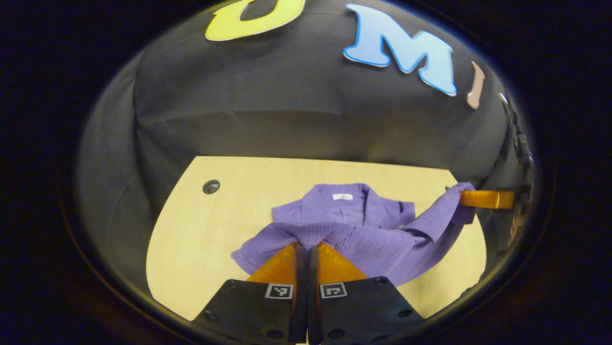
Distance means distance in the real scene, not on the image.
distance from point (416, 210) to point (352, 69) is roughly 49 cm
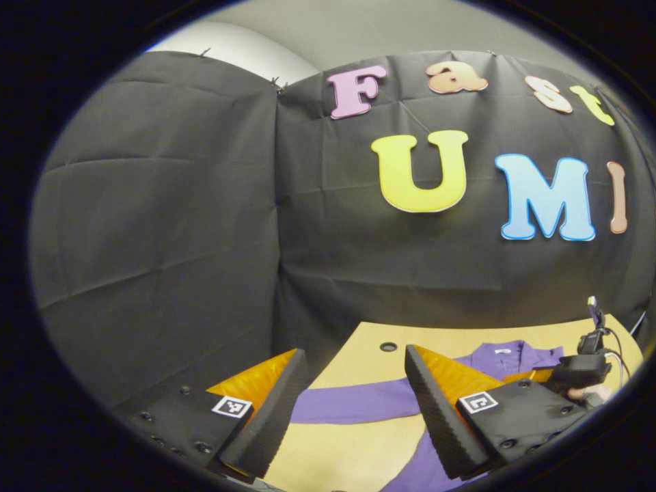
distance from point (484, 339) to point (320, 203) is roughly 96 cm
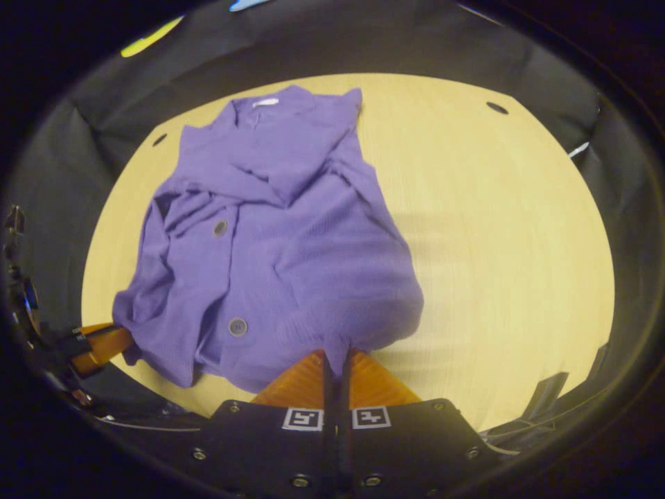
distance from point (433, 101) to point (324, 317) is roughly 46 cm
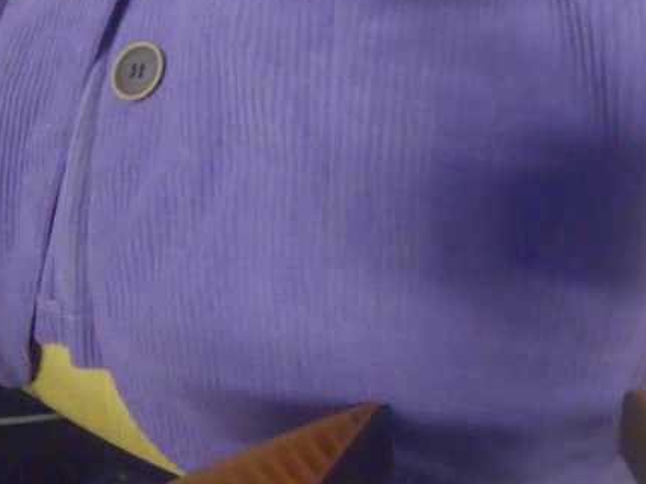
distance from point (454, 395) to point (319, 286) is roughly 6 cm
